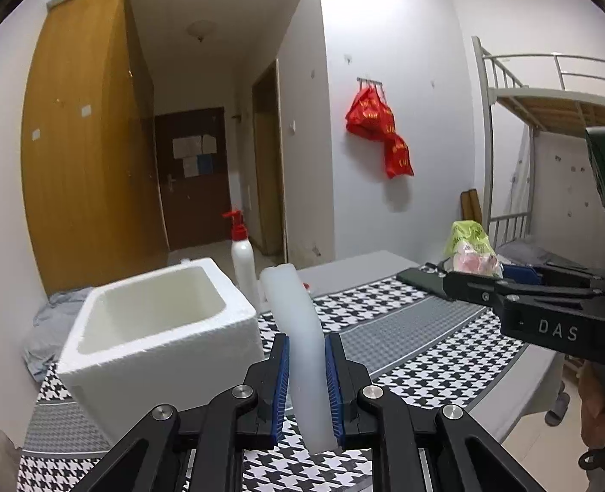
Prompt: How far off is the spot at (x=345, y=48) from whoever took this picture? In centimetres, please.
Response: 131 cm

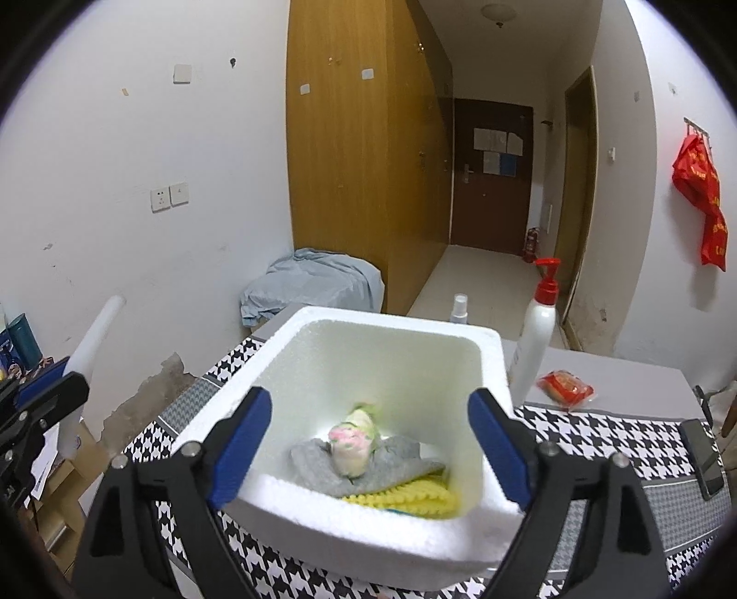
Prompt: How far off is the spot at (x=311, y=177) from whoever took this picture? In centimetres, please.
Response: 137 cm

